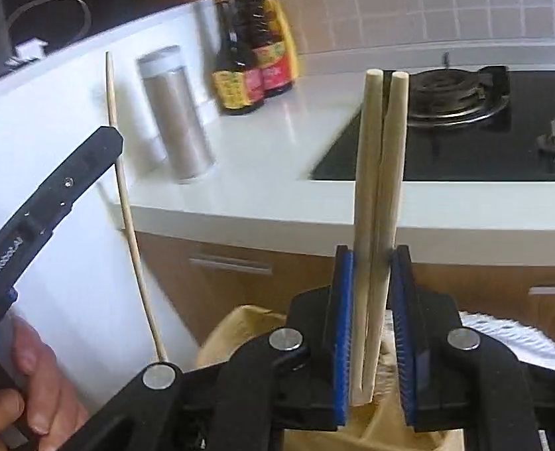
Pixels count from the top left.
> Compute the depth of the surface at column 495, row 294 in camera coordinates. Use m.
0.423 m.
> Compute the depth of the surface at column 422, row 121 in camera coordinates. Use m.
0.569 m.
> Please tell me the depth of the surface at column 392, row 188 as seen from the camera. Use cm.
10.5 cm.
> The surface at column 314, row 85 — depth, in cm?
89.0 cm.
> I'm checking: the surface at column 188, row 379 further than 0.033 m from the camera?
Yes.
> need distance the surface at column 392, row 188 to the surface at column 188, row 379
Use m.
0.070 m.
